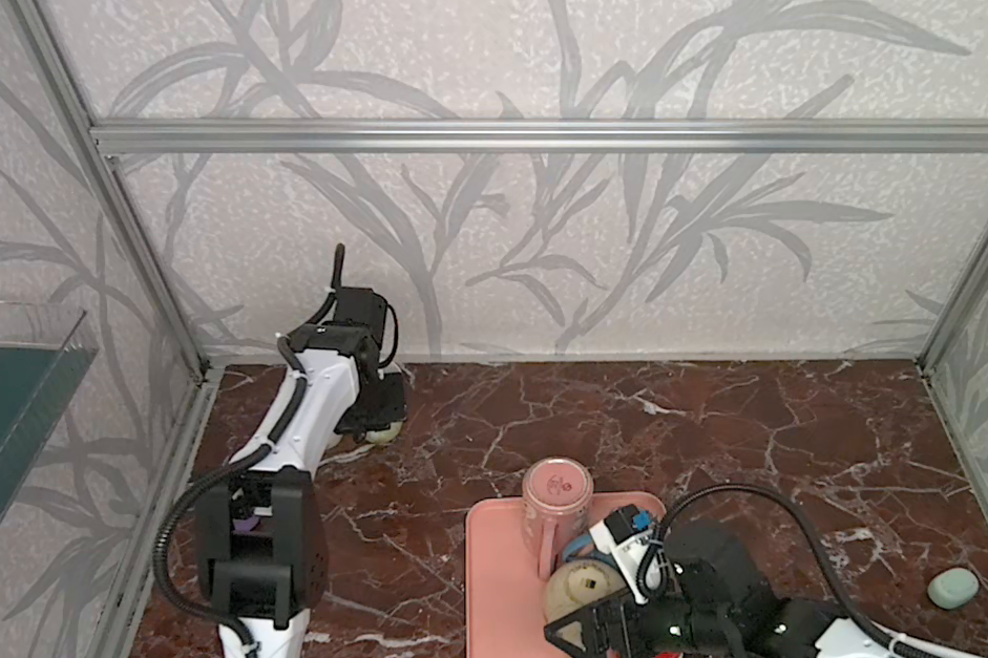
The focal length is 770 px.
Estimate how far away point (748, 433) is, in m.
1.152
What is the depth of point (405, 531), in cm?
104.2
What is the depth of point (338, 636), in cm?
94.5
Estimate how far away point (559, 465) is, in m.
0.959
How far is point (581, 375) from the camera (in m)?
1.228
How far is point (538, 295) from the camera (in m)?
1.192
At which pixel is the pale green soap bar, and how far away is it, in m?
(950, 589), 0.959 m
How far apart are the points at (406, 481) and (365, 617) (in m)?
0.213
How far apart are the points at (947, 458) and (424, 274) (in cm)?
82.0
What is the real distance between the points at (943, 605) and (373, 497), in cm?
75.5
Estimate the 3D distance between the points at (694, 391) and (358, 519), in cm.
54.8
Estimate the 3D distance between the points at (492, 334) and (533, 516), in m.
0.412
